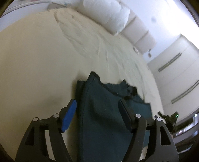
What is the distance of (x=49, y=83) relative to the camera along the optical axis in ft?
0.424

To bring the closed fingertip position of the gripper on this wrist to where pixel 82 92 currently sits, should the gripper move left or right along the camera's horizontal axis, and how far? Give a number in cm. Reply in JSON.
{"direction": "left", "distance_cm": 3.3}

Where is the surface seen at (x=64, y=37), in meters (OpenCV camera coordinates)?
(-0.120, -0.153, 0.224)

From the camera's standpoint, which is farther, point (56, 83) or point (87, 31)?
point (87, 31)

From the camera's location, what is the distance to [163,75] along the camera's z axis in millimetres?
1556

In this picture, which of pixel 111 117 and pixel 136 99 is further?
pixel 136 99

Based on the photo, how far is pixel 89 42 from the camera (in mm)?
310

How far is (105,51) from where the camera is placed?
0.366 m

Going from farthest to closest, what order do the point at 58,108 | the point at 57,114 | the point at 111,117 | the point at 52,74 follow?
the point at 111,117
the point at 52,74
the point at 58,108
the point at 57,114

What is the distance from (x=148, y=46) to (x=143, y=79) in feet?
5.194

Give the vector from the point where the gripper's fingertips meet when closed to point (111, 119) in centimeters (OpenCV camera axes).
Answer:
(3.4, 5.9, 3.6)

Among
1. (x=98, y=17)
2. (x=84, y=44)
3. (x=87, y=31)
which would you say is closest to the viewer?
(x=84, y=44)

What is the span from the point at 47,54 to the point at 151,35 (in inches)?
84.64

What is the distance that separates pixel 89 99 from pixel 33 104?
0.375 feet

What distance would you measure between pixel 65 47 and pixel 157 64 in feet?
8.390

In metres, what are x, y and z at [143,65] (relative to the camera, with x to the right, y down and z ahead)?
(0.680, -0.227, 0.993)

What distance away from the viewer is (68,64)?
7.21 inches

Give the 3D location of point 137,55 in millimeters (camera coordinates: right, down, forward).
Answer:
(679, -425, 1143)

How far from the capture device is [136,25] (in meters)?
1.174

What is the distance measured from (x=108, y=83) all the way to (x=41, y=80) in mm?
190

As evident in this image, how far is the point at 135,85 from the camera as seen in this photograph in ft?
1.305

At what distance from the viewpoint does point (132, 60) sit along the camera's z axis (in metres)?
0.695

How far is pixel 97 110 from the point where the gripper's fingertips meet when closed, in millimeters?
44

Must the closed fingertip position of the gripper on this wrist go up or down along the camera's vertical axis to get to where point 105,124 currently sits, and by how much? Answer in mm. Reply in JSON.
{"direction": "down", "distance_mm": 64}

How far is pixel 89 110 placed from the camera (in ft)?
0.497

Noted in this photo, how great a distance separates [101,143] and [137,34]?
6.193 feet
